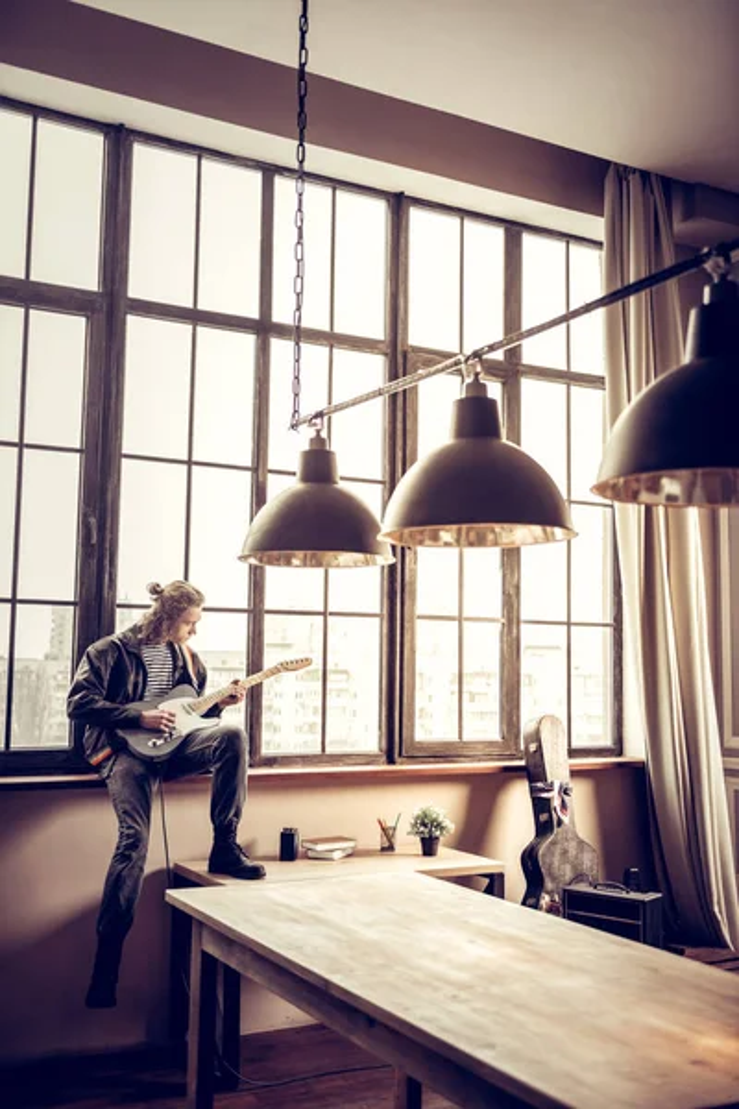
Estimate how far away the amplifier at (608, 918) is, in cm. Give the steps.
Edges: (560, 905), (664, 921)
True size ≈ 41.0 cm
Size in the image = √((664 − 560)² + (921 − 905)²) = 105 px
Focal length ≈ 1140 px
Distance = focal length × true size / size in the image = 1140 × 41.0 / 105 = 445.1 cm
